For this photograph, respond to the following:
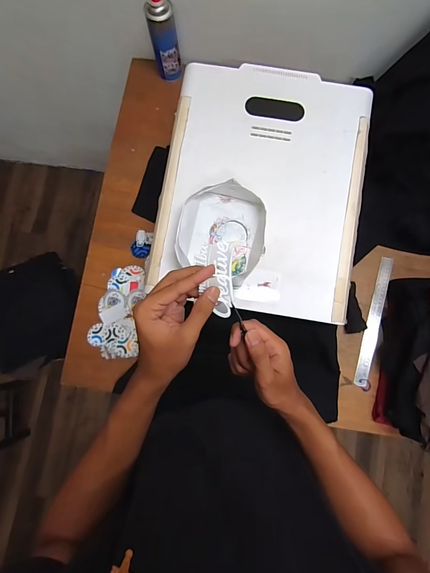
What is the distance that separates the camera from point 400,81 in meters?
0.60

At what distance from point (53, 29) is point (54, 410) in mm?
1836

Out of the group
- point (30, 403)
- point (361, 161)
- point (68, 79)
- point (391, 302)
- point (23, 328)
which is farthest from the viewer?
point (68, 79)

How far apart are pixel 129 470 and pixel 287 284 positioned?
40.0 cm

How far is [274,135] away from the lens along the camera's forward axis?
0.61 m

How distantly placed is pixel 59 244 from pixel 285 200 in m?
1.40

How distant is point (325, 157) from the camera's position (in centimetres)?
60.4

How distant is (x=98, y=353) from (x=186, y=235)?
401mm

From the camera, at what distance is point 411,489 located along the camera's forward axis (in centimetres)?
135.0

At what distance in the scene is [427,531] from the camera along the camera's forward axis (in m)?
1.33

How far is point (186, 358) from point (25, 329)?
33.92 inches

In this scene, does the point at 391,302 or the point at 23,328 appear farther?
the point at 23,328

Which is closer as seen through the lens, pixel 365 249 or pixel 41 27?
pixel 365 249

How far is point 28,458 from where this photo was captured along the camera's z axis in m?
1.44

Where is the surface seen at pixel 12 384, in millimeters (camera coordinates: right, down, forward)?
(-911, 442, 1360)

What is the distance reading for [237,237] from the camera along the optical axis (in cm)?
58.5

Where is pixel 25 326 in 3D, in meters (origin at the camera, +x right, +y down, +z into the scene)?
(-0.607, 0.129, 0.974)

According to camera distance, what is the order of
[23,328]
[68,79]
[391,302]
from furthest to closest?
[68,79] → [23,328] → [391,302]

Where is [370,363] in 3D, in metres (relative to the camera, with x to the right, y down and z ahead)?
(0.375, 0.185, 0.694)

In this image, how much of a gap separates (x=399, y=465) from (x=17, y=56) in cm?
266.8

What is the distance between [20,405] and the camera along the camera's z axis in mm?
1397

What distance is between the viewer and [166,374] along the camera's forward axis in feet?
1.09

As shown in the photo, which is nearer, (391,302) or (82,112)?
(391,302)
